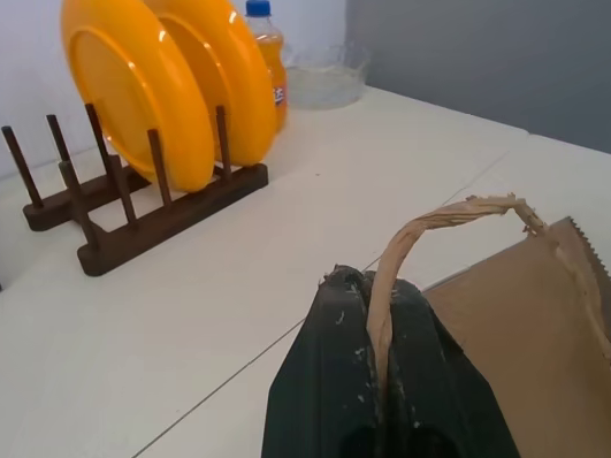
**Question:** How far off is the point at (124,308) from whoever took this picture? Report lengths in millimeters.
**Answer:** Roughly 345 mm.

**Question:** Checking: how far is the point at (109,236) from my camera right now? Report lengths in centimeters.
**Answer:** Somewhere near 39.0 cm.

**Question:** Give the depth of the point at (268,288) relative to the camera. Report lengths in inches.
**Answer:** Somewhere near 14.3 in.

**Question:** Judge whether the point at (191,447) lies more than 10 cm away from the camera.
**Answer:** Yes.

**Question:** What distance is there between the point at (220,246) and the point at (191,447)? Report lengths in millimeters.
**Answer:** I get 188 mm.

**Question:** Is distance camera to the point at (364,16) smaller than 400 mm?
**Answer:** No.

